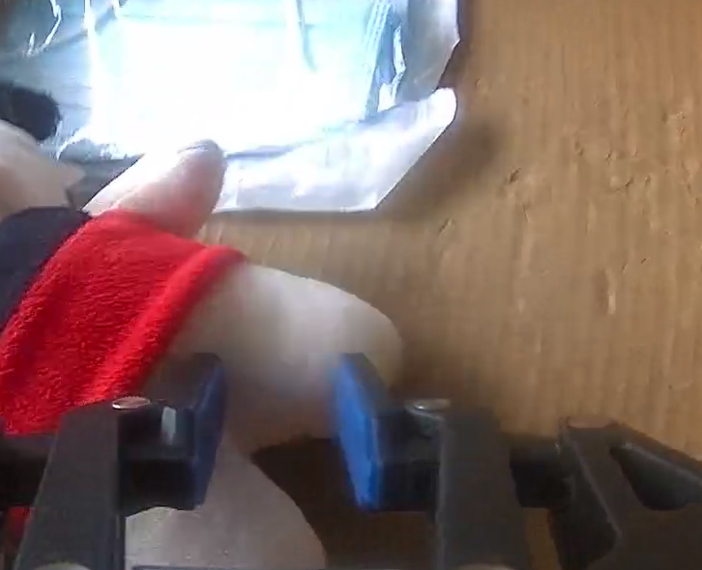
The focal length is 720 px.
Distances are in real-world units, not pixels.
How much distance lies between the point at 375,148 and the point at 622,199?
0.259 ft

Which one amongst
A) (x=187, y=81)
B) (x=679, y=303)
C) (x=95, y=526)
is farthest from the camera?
(x=187, y=81)

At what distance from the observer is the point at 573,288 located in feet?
0.685

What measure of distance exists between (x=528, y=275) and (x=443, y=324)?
2.9cm

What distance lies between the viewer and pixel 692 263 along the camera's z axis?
7.90 inches

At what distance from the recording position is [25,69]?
10.78 inches

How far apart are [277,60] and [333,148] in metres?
0.042

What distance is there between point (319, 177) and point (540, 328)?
0.271 ft

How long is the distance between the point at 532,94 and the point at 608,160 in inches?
1.41

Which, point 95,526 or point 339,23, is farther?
point 339,23

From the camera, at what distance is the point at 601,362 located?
7.86 inches

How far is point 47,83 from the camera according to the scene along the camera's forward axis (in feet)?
0.879

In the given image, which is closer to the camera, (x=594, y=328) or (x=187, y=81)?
(x=594, y=328)

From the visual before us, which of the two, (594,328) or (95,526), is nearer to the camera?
(95,526)

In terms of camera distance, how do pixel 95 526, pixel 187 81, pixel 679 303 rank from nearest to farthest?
pixel 95 526, pixel 679 303, pixel 187 81

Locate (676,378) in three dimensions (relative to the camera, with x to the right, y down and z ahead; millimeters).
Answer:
(93, 28, 192)

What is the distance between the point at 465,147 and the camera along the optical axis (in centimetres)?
23.2

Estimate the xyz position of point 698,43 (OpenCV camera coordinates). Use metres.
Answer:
(0.123, -0.080, 0.222)

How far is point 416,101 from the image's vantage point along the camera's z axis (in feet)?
0.745

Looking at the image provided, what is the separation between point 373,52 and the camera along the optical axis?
23.2cm

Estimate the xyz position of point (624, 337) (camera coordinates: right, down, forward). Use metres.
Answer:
(0.079, 0.016, 0.200)

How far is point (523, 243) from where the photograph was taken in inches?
8.55

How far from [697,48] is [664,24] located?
0.050ft
